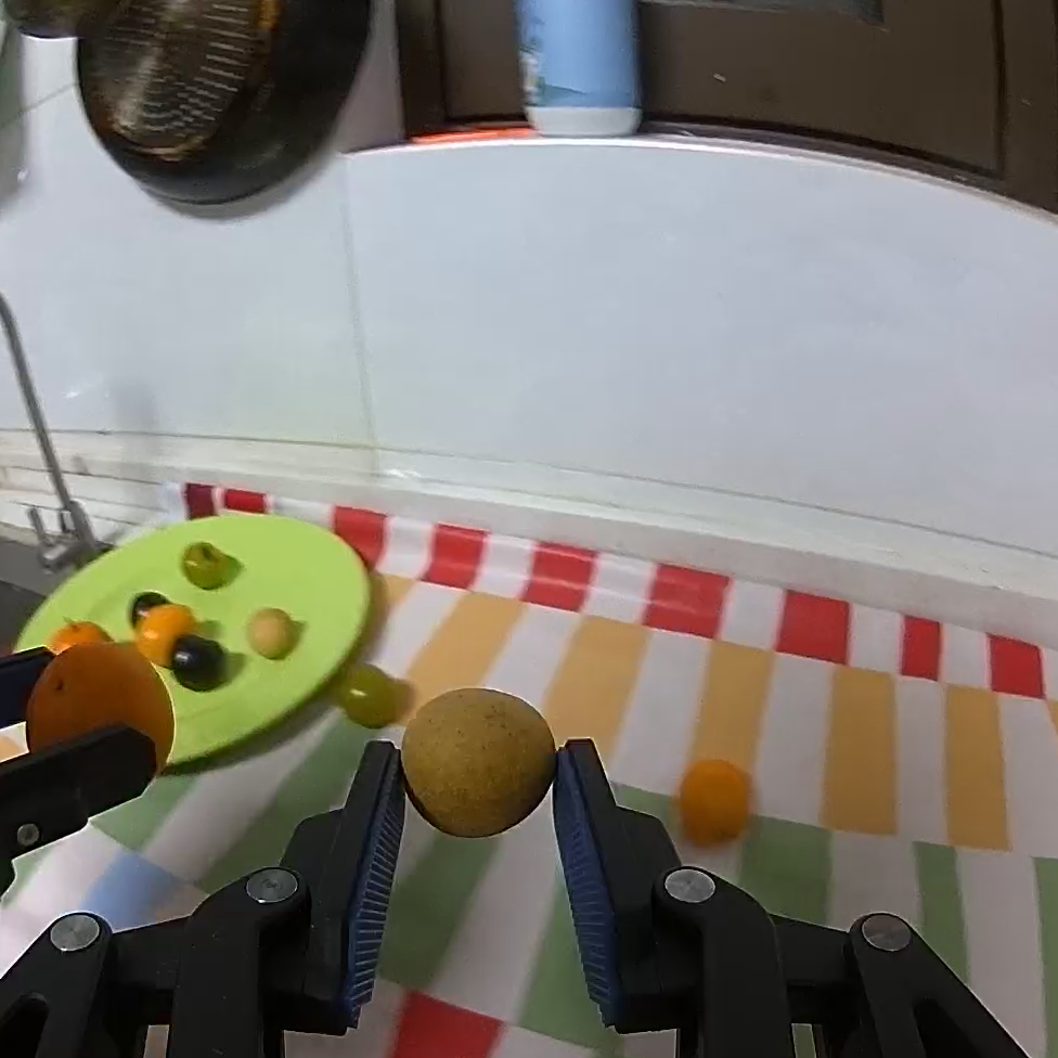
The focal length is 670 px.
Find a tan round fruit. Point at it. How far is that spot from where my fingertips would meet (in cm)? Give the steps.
Where the fingertips would meet: pixel (484, 764), depth ≈ 12.9 cm
Tan round fruit: pixel (477, 751), depth ≈ 11.0 cm
Ahead = object depth - fingertip depth = 11.0 - 12.9 = -1.9 cm
Right of the fingertips ≈ -0.1 cm
Down from the fingertips ≈ -0.8 cm
Straight-line distance = √(ahead² + right² + down²) = √((-1.9)² + (-0.1)² + (-0.8)²) = 2.1 cm
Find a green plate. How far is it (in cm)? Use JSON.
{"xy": [296, 565], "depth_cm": 40.3}
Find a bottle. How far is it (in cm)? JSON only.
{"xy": [567, 22], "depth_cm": 24.0}
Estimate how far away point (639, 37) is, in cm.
27.8
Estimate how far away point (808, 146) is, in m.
0.278
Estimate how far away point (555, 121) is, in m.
0.281
